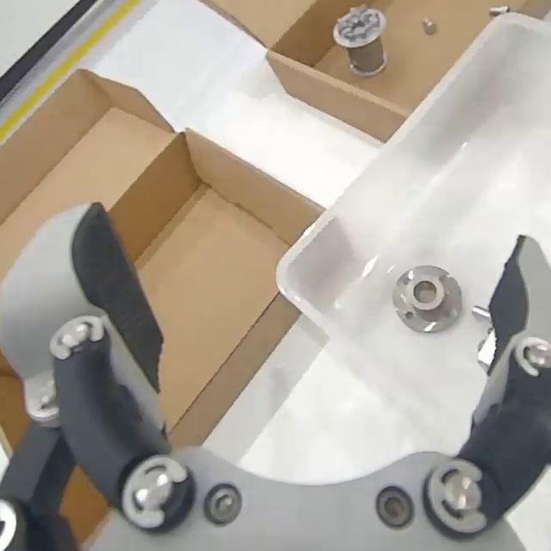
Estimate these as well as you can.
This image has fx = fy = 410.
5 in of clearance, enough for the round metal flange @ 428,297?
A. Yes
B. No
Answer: A.
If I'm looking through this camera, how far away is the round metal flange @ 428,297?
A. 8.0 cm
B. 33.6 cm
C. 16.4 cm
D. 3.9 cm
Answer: B.
